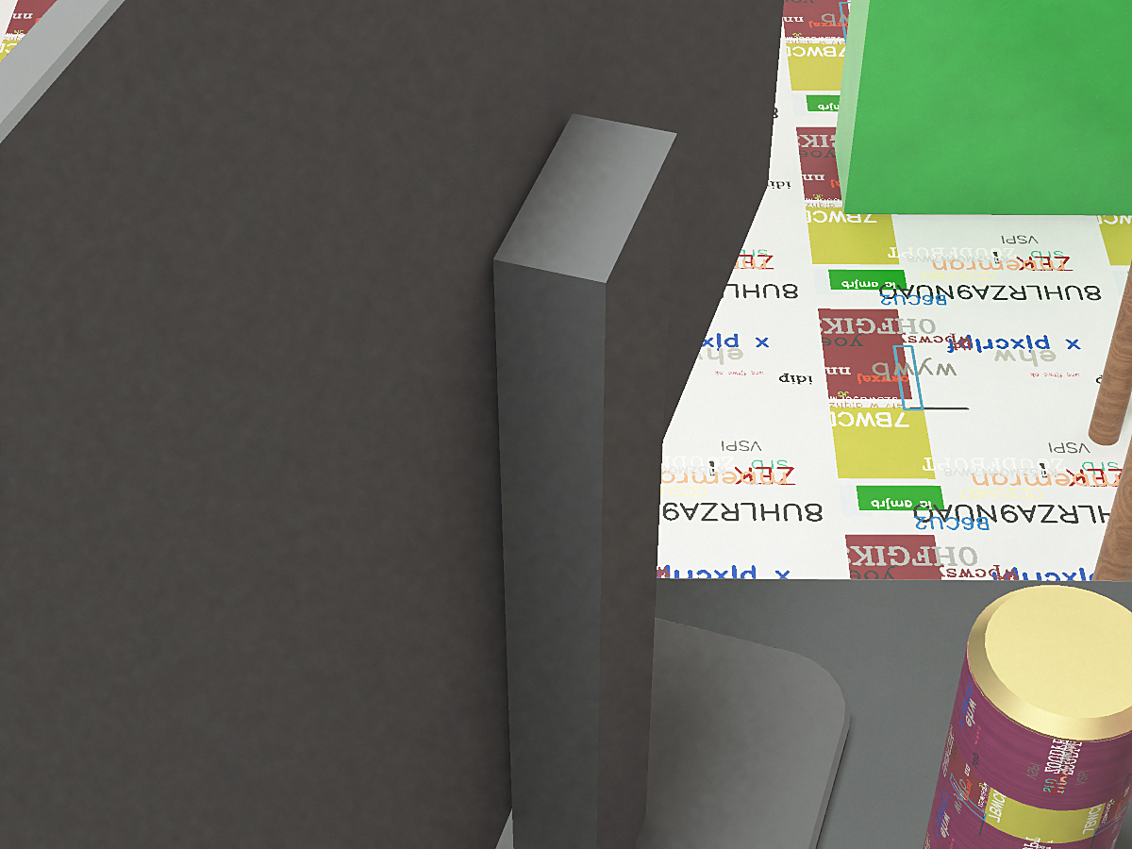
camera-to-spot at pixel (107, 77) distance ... 25 centimeters
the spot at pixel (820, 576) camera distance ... 171 centimeters
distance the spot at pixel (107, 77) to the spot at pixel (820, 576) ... 150 centimeters
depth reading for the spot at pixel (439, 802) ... 49 centimeters
